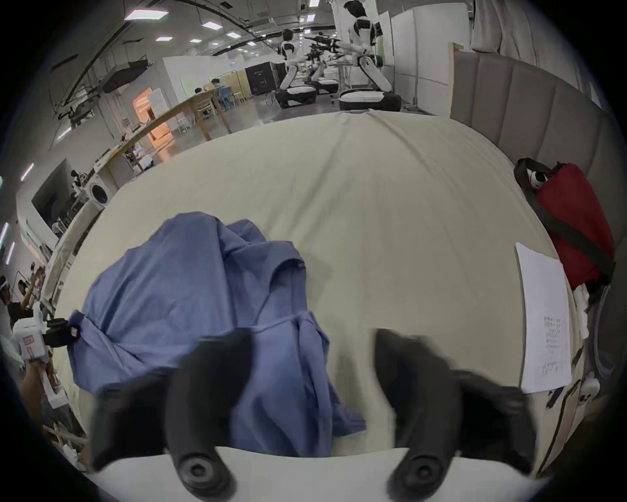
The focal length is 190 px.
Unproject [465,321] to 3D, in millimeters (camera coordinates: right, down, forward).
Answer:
(157, 72, 140)

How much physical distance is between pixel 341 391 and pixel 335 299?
0.287 feet

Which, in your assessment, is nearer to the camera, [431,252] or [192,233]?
[431,252]

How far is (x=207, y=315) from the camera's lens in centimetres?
16.9

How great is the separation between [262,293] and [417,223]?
210 mm

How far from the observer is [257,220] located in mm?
264

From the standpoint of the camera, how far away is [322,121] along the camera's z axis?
0.537 m

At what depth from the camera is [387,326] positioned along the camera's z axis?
0.511ft

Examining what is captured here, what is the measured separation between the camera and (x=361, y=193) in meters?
0.267

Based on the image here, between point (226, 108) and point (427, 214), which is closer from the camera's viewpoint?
point (427, 214)

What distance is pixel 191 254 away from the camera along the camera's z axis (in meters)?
0.212

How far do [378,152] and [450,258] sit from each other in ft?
0.885

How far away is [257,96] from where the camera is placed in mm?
5031

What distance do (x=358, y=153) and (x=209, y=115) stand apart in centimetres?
683.2

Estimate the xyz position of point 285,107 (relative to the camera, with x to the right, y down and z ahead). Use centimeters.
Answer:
(-50.2, -255.9, 264.3)

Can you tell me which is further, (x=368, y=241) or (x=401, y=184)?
(x=401, y=184)

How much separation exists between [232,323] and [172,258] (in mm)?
146

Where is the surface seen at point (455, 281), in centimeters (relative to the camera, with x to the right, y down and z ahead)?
(15.8, 3.4, 16.6)

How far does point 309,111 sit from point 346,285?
3.078m

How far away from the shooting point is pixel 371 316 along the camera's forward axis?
164 mm

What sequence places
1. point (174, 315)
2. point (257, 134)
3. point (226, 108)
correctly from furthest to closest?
point (226, 108) > point (257, 134) > point (174, 315)

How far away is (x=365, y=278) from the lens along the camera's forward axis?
18.8cm

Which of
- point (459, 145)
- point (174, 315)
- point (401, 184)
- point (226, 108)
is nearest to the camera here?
point (174, 315)
